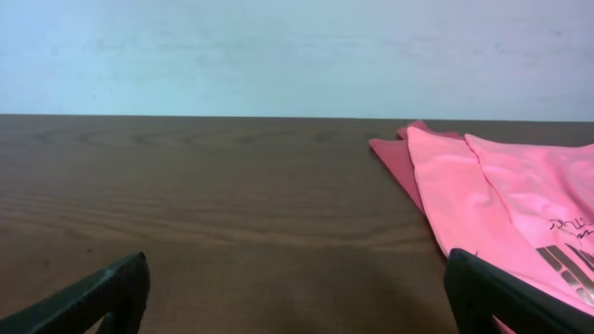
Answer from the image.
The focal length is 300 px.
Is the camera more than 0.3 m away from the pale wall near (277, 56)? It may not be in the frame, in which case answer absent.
yep
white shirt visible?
nope
